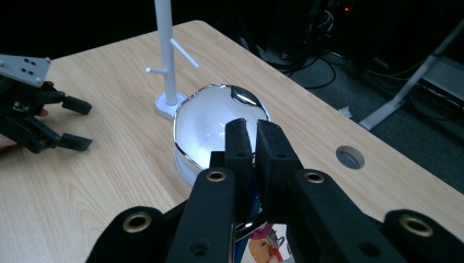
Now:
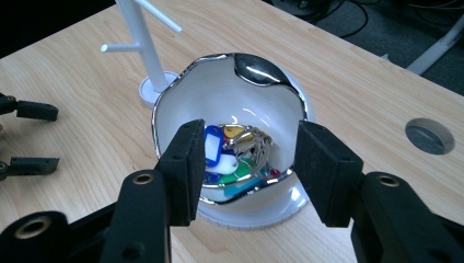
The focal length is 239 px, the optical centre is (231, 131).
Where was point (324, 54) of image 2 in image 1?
[289, 96]
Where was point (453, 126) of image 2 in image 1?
[365, 153]
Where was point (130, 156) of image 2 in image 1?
[144, 146]
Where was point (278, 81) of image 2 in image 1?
[255, 104]
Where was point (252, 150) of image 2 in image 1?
hidden
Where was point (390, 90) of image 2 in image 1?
[330, 125]
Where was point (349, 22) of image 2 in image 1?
[320, 76]
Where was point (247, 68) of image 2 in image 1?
[237, 95]
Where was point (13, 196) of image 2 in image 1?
[52, 164]
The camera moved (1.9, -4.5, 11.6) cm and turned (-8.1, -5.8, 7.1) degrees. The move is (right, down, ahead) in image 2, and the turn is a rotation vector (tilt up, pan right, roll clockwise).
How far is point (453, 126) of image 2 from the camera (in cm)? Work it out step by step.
In image 1: (365, 153)
Lens distortion: small
Corrected for the turn = (365, 153) rotated by (8.1, 5.8, -7.1) degrees = (399, 100)
Shift in x = 399 − 453 = -54 px
Pixels from centre = 399 − 231 = 168 px
Depth = (focal length × move right − pixels from centre × move ahead) ÷ shift = (239 × 1.9 − 168 × 11.6) ÷ (-54) = (454.1 − 1948.8) ÷ (-54) = -1494.7 ÷ (-54) = 27.7 cm
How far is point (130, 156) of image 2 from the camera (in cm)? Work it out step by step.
In image 1: (144, 146)
Lens distortion: small
Corrected for the turn = (144, 146) rotated by (8.1, 5.8, -7.1) degrees = (171, 121)
Shift in x = 171 − 130 = 41 px
Pixels from centre = 171 − 231 = -60 px
Depth = (focal length × move right − pixels from centre × move ahead) ÷ shift = (239 × 1.9 − (-60) × 11.6) ÷ 41 = (454.1 − (-696)) ÷ 41 = 1150.1 ÷ 41 = 28.1 cm
